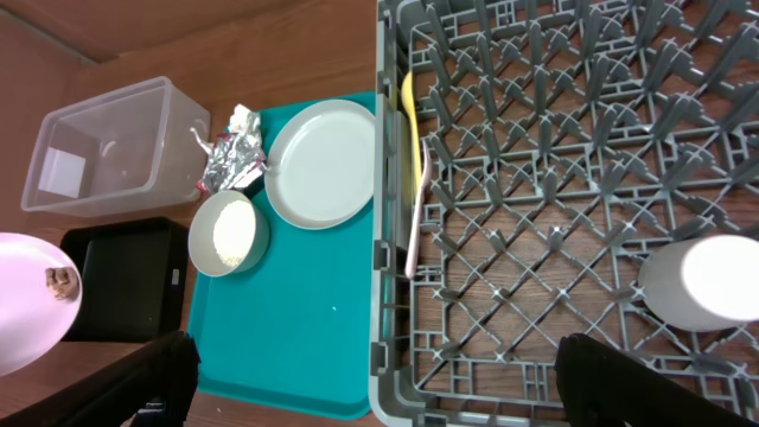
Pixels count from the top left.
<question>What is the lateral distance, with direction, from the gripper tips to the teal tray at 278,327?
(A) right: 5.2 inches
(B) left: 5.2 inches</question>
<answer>(B)</answer>
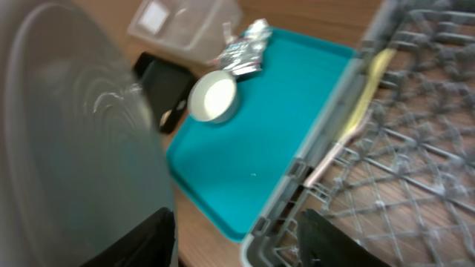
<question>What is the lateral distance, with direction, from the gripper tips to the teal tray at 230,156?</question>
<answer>left: 0.5 inches</answer>
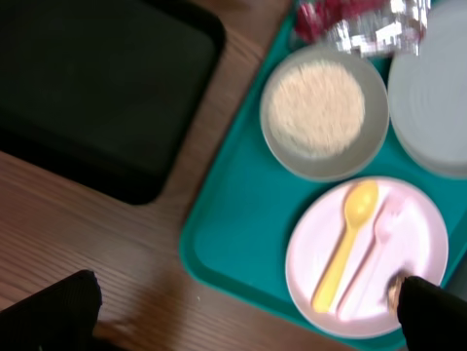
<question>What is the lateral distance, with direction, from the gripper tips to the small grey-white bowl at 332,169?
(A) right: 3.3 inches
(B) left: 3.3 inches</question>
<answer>(A)</answer>
